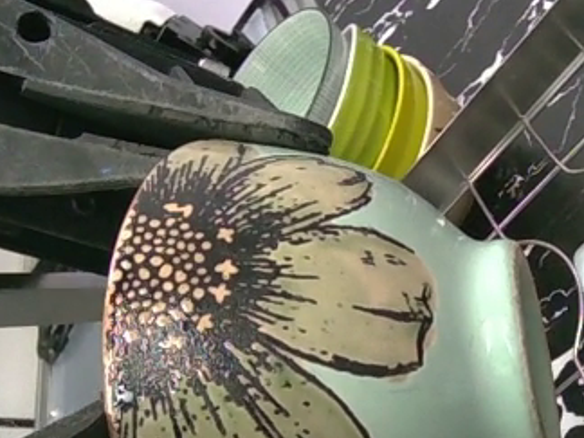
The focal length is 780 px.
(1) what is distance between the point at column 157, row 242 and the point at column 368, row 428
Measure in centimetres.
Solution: About 4.8 centimetres.
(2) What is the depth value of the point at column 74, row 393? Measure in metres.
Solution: About 0.870 metres.
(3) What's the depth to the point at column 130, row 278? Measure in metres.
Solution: About 0.136 metres.
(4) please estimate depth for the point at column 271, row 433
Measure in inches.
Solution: About 4.8 inches.
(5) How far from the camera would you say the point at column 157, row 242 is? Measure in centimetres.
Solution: About 13.8 centimetres.
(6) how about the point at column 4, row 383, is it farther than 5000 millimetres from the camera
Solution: No.
